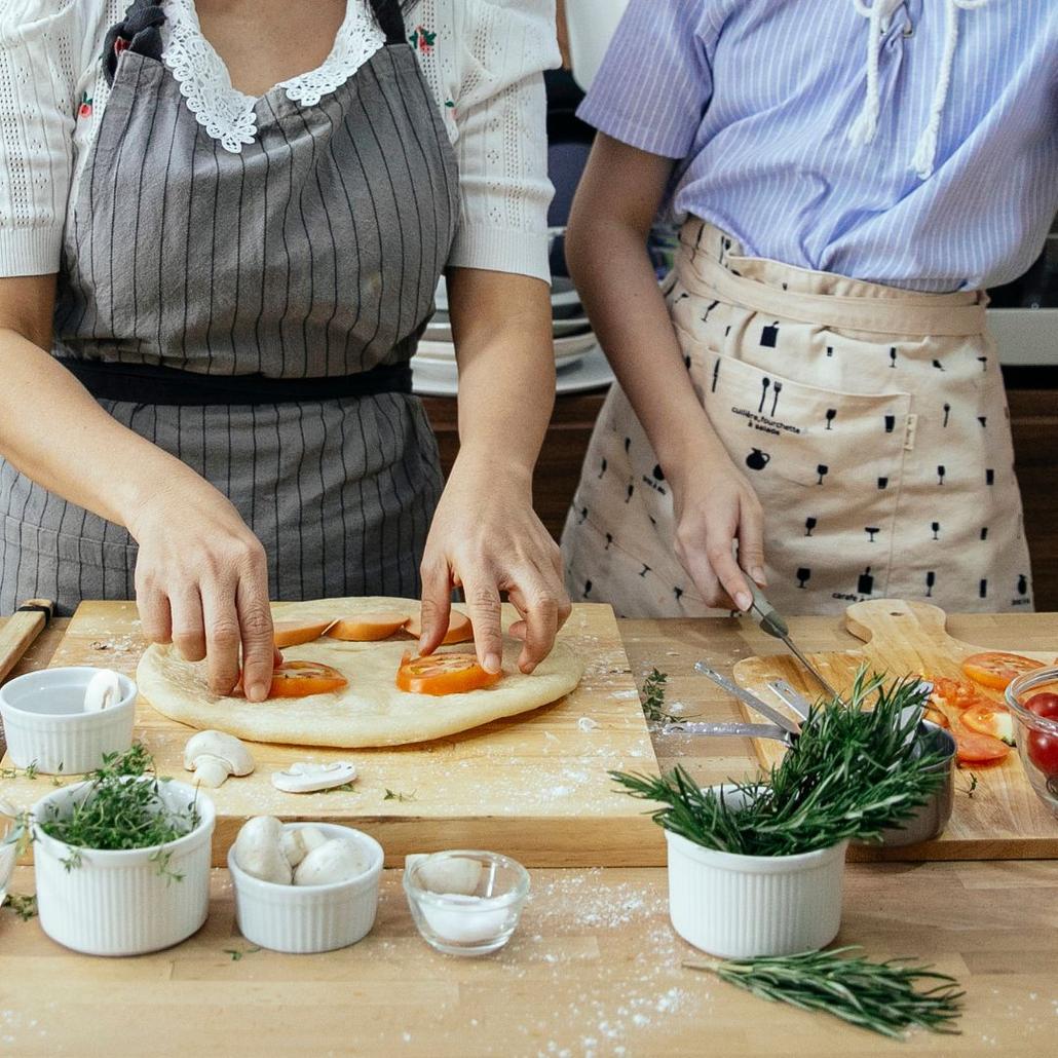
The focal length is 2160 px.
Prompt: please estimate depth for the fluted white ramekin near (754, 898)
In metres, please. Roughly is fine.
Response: 1.18 metres.

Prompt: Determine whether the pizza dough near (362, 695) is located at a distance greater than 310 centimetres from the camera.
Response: No.

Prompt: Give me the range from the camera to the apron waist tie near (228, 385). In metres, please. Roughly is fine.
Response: 1.63 metres.

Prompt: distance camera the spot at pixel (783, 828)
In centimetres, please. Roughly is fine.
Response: 118 centimetres.

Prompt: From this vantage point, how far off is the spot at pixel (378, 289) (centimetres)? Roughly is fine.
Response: 163 centimetres.

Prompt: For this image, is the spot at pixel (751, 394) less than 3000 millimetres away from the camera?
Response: Yes.

